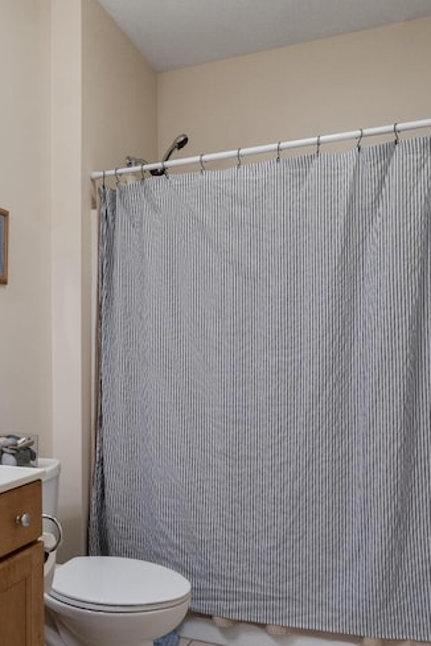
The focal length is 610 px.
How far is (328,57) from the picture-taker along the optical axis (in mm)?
2818

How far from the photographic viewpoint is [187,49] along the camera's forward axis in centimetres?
286

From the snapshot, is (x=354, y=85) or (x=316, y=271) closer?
(x=316, y=271)

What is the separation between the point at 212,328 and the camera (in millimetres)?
2304

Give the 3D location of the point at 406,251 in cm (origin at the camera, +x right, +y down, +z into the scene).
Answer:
(62, -24, 212)

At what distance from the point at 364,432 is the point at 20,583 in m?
1.29

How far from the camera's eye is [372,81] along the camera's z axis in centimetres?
276

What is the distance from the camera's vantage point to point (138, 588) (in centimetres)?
177

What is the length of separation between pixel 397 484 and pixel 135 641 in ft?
3.21

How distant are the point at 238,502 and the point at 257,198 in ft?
3.64

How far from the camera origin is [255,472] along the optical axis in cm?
225

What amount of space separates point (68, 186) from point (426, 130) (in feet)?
5.04

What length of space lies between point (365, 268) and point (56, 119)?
1.30 meters

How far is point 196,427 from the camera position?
2.31 m

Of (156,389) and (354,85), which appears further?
(354,85)

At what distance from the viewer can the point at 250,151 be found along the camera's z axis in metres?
2.26

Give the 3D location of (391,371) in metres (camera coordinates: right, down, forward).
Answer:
(0.57, 0.16, 2.12)

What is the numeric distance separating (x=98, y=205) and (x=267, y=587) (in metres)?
1.56

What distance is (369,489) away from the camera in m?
2.14

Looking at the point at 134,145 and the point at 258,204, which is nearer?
the point at 258,204

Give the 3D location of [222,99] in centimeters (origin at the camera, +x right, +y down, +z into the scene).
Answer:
(3, -109, 298)
